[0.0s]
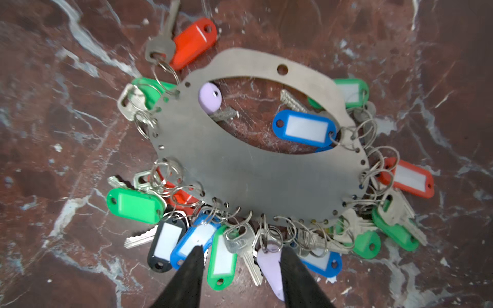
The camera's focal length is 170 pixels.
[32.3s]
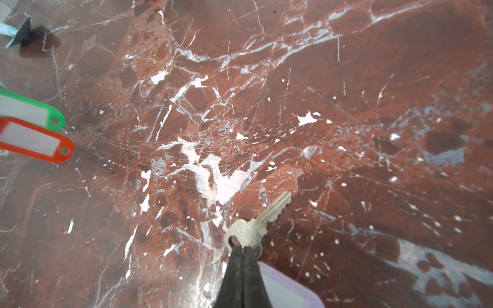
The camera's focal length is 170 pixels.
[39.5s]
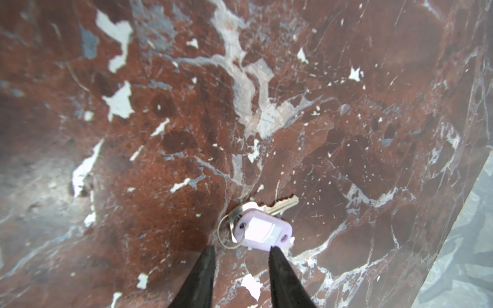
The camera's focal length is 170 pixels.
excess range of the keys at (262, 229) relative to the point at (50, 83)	50 mm
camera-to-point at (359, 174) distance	151 mm
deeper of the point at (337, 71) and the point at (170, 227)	The point at (337, 71)
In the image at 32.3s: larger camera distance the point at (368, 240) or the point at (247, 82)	The point at (247, 82)
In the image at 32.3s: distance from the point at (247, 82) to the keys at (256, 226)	109 mm
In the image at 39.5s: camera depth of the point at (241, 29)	82 mm
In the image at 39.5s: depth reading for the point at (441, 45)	161 mm
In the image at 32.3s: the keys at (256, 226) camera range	112 mm
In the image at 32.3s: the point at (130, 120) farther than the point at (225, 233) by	60 mm
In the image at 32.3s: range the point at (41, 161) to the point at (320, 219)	300 mm
